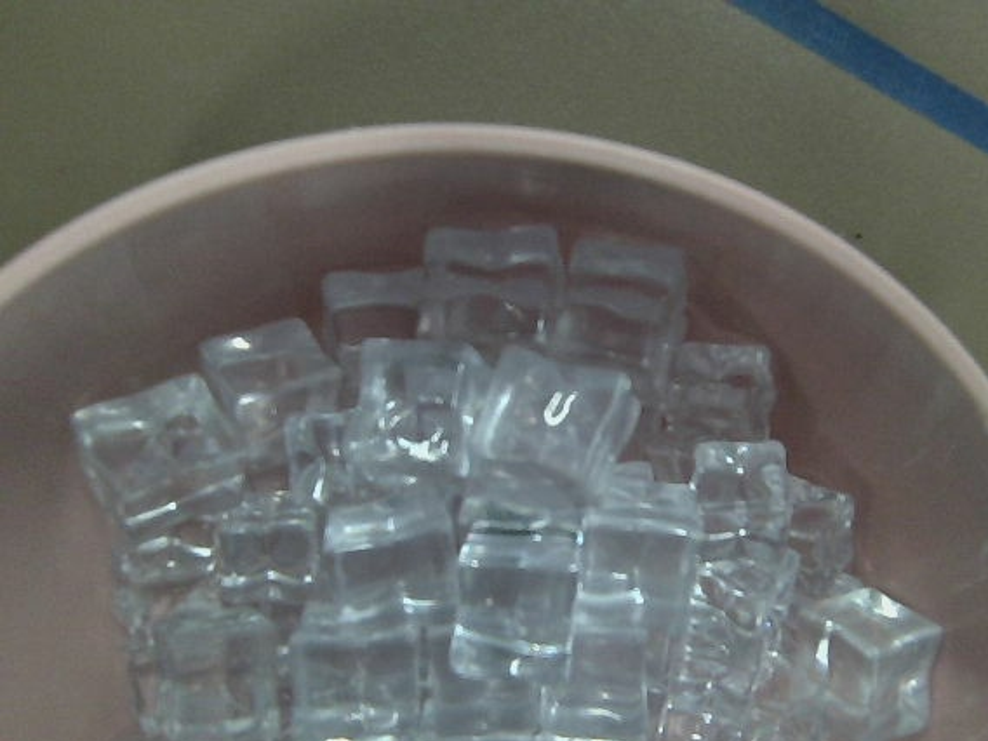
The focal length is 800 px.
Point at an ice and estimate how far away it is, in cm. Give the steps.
Location: (160, 453)
Endpoints: (138, 393), (186, 520)
Size in the image = √((186 - 138)² + (520 - 393)²) = 136 px
Actual size ≈ 2.6 cm
Distance from the camera = focal length · actual size / size in the image = 800 · 2.6 / 136 = 15.3 cm
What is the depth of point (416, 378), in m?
0.144
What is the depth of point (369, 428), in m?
0.144
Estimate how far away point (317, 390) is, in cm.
15.8
